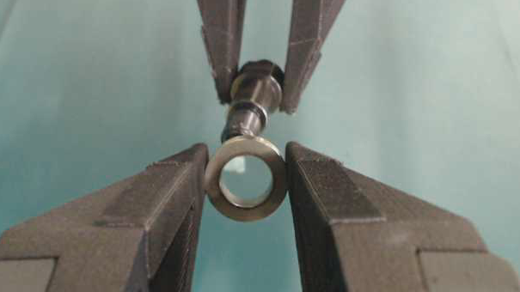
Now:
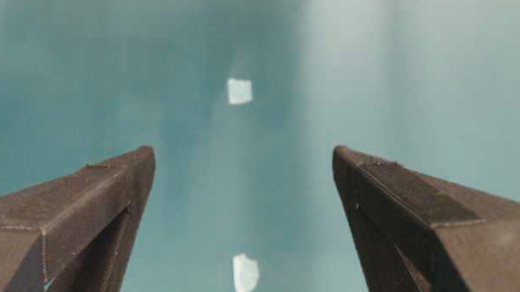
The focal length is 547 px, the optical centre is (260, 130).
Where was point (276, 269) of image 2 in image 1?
out of view
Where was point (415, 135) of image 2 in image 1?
out of view
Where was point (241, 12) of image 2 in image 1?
[220, 229]
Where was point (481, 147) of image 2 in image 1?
out of view
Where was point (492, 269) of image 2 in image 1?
on the gripper
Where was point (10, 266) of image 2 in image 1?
on the gripper
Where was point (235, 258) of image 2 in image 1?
out of view
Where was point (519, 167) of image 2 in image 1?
out of view
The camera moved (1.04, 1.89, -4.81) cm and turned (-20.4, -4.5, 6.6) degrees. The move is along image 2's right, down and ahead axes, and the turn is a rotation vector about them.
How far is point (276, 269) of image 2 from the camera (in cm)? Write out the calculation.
Same point in image 1: out of view, so can't triangulate
Depth by eye ≈ 22.4 cm
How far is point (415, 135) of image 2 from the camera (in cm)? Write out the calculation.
Same point in image 1: out of view, so can't triangulate
Depth by eye ≈ 23.8 cm
